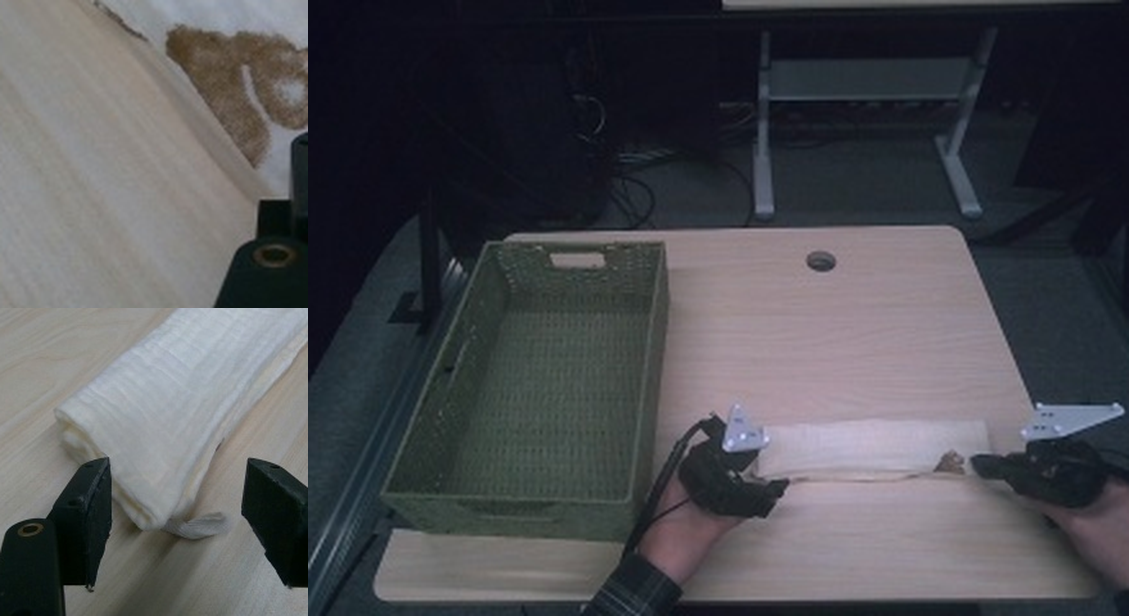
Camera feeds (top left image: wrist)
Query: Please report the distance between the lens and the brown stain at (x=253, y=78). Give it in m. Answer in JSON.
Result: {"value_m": 0.115}
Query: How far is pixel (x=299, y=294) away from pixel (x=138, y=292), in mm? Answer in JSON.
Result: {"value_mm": 63}
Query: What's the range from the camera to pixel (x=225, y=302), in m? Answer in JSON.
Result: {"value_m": 0.062}
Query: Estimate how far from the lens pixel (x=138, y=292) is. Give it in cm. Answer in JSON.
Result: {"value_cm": 12.0}
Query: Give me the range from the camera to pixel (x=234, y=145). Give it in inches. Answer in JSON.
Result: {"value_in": 4.9}
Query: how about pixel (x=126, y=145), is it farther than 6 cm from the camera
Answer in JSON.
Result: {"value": true}
